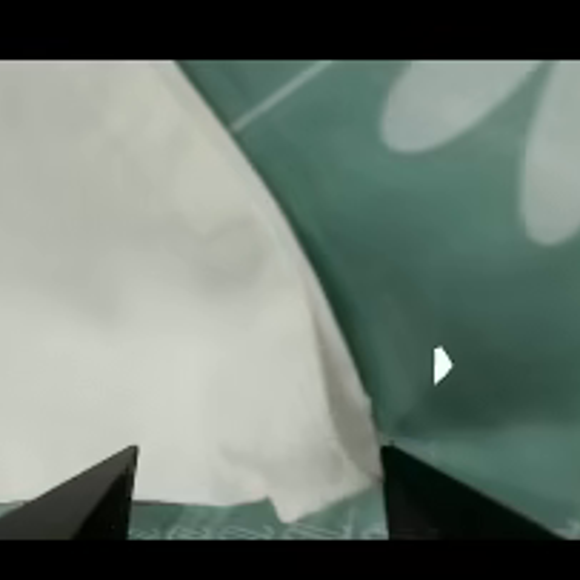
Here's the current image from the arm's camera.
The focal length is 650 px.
From this vantage point, how far off is the surface at (395, 467)? Tell me briefly. Answer: Its depth is about 17.8 cm.
Guess how far the surface at (127, 475) is from the lens. Tell me briefly. Answer: Roughly 17.3 cm from the viewpoint.
Distance of the surface at (495, 515) from the lens? Tell me briefly. Answer: Estimated at 14.2 cm.
